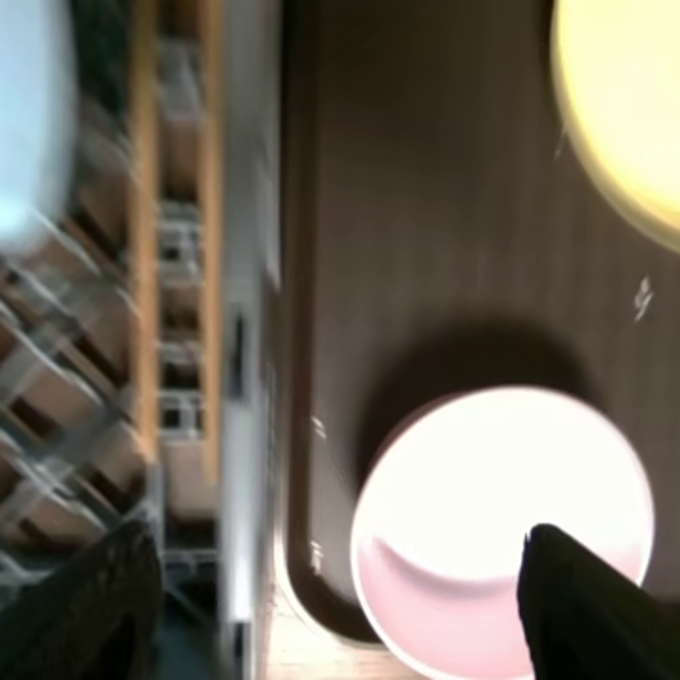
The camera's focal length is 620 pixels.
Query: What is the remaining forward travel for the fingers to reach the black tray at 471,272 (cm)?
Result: 18.2
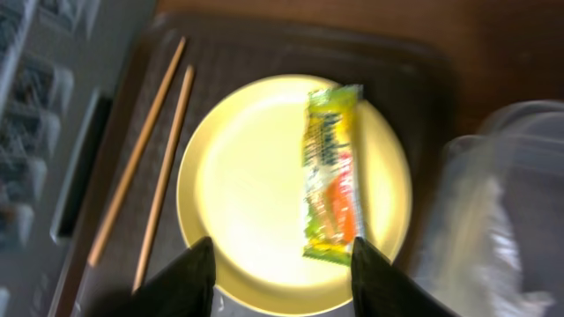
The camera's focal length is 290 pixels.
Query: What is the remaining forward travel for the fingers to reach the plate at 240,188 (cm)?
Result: 14.7
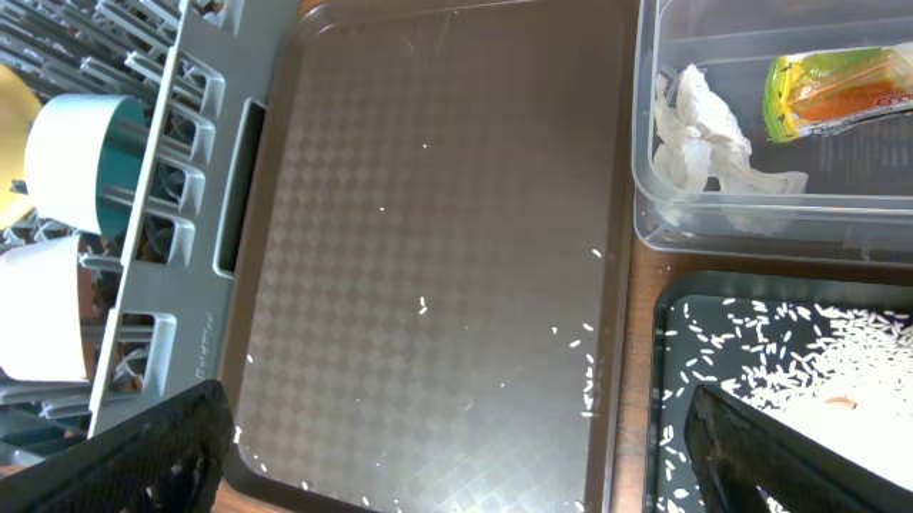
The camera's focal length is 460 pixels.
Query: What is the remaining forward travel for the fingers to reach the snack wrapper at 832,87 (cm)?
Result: 19.5
